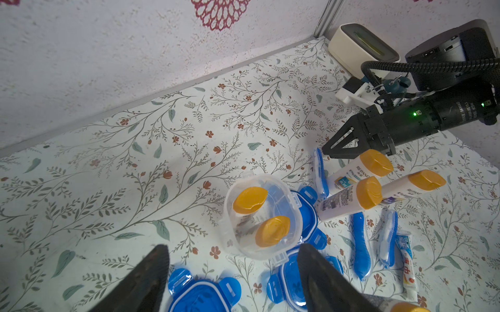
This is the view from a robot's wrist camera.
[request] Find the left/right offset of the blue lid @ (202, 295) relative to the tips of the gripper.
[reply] 0.050 meters to the left
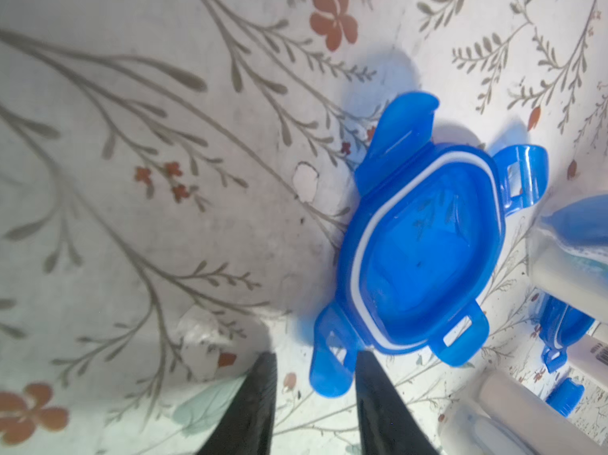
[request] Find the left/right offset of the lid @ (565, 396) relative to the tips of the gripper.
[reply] 0.226 meters to the right
